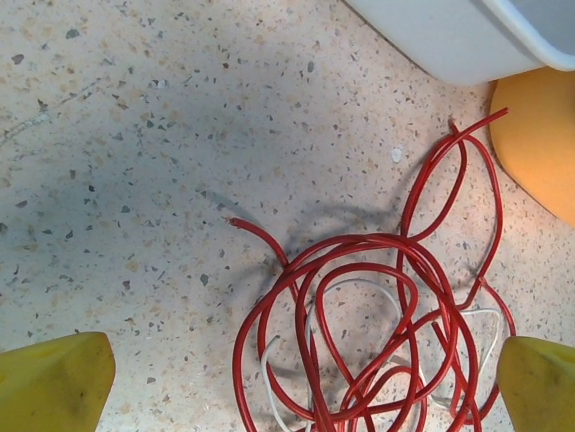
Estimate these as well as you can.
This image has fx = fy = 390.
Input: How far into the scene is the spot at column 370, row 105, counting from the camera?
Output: 194 mm
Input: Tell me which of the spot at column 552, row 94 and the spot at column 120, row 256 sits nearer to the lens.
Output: the spot at column 120, row 256
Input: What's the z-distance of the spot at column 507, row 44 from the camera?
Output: 156 mm
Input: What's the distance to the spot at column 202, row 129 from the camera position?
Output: 152 mm
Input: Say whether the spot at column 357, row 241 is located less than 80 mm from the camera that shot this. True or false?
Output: false
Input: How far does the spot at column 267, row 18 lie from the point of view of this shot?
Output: 167 mm
